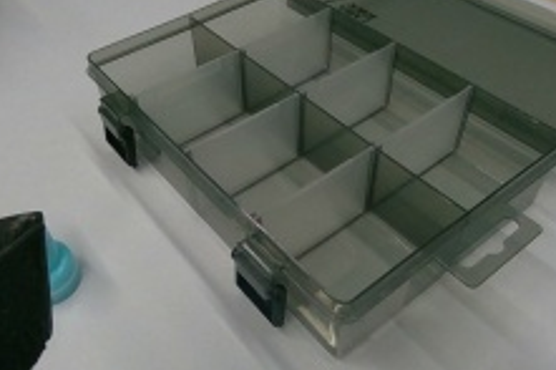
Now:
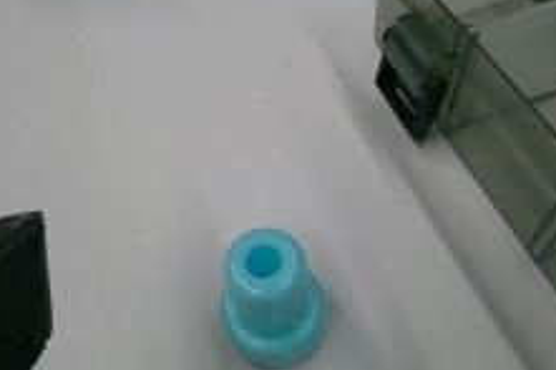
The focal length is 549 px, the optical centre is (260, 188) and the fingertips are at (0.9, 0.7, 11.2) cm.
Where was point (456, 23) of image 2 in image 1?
[124, 97]
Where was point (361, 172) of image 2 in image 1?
[101, 192]
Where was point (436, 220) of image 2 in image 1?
[147, 208]
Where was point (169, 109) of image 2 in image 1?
out of view
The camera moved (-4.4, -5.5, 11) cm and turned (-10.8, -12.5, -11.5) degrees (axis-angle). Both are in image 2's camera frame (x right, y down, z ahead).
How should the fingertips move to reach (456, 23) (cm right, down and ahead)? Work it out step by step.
Match in image 1: (124, 97)
Lens distortion: small
With the camera's turn undone = (124, 97) rotated by (10.8, 12.5, 11.5) degrees = (274, -24)
Disparity in x = 274 - 456 = -182 px
Pixels from centre = 274 - 260 = 14 px
Depth = (focal length × move right - pixels from centre × move ahead) / disparity = (549 × (-4.4) - 14 × 11) / (-182) = (-2415.6 - 154) / (-182) = -2569.6 / (-182) = 14.1 cm
Right of the camera = (x - centre x) × depth / focal length = (456 - 260) × 14.1 / 549 = 5.0 cm
Down from the camera = (y - centre y) × depth / focal length = (23 - 188) × 14.1 / 549 = -4.2 cm
From the fingertips = (right, down, depth) - fingertips = (5.0, -4.2, 14.1) - (0.9, 0.7, 11.2) = (4.1, -4.9, 2.9) cm
Would closing now pinch that exact spot? no
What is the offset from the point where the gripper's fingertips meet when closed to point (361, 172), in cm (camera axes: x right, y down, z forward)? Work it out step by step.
Match in image 1: (101, 192)
Lens distortion: small
With the camera's turn undone = (101, 192) rotated by (10.8, 12.5, 11.5) degrees = (235, 70)
Disparity in x = 235 - 361 = -126 px
Pixels from centre = 235 - 260 = -25 px
Depth = (focal length × move right - pixels from centre × move ahead) / disparity = (549 × (-4.4) - (-25) × 11) / (-126) = (-2415.6 - (-275)) / (-126) = -2140.6 / (-126) = 17.0 cm
Right of the camera = (x - centre x) × depth / focal length = (361 - 260) × 17.0 / 549 = 3.1 cm
Down from the camera = (y - centre y) × depth / focal length = (172 - 188) × 17.0 / 549 = -0.5 cm
From the fingertips = (right, down, depth) - fingertips = (3.1, -0.5, 17.0) - (0.9, 0.7, 11.2) = (2.2, -1.2, 5.8) cm
Would closing now pinch that exact spot? no
